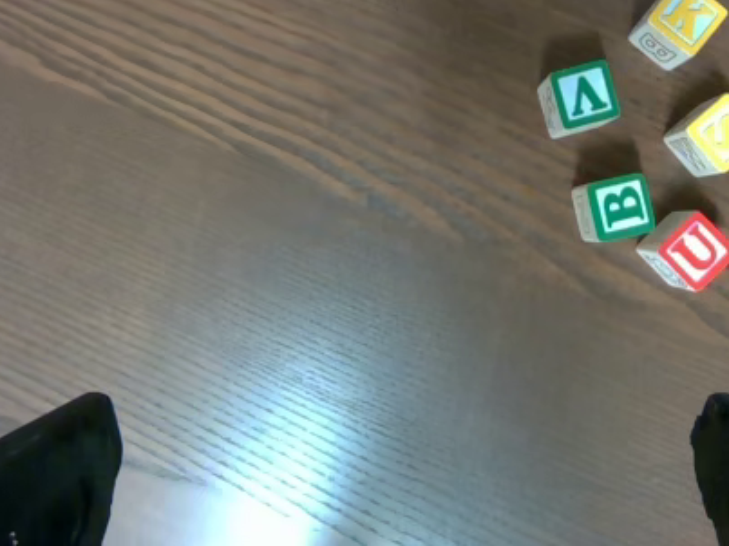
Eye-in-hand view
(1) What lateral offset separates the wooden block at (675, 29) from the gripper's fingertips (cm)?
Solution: Right: 14.0 cm
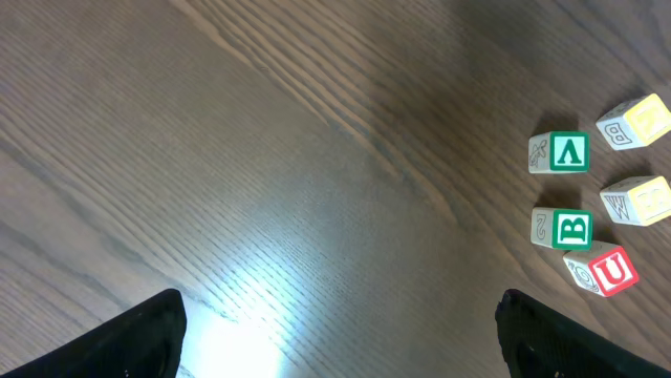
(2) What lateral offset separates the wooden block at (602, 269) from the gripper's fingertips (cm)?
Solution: Right: 20.2 cm
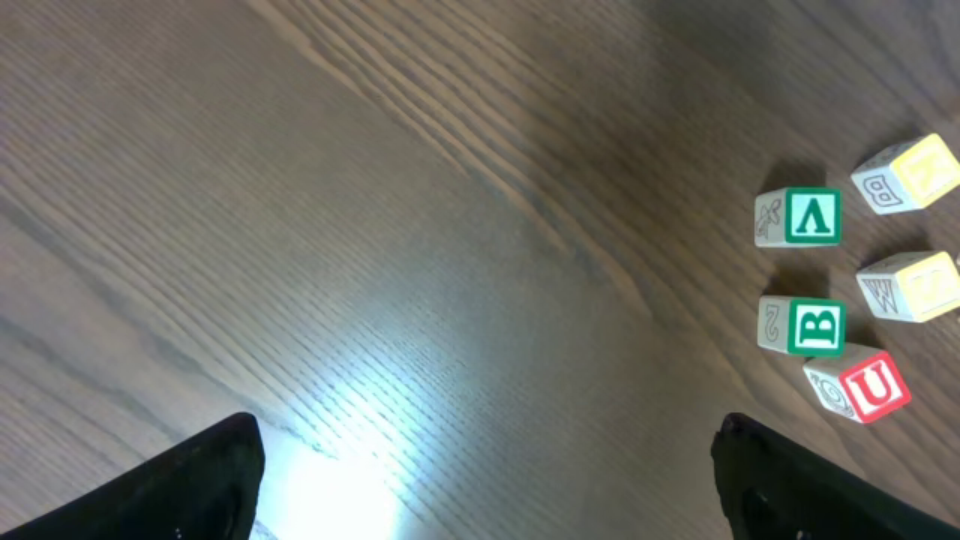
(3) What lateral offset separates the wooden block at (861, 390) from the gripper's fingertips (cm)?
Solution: Right: 20.2 cm
